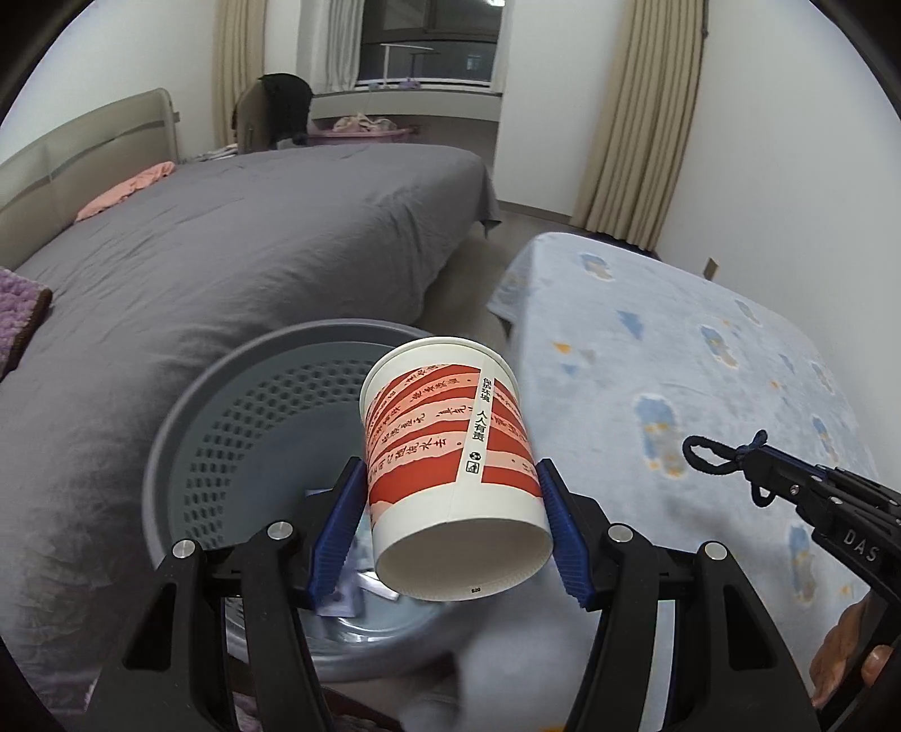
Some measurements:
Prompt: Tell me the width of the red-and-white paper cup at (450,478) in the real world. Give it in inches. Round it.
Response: 2 inches.

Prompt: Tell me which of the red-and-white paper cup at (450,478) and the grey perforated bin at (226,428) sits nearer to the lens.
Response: The red-and-white paper cup.

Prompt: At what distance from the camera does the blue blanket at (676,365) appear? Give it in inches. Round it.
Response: 12 inches.

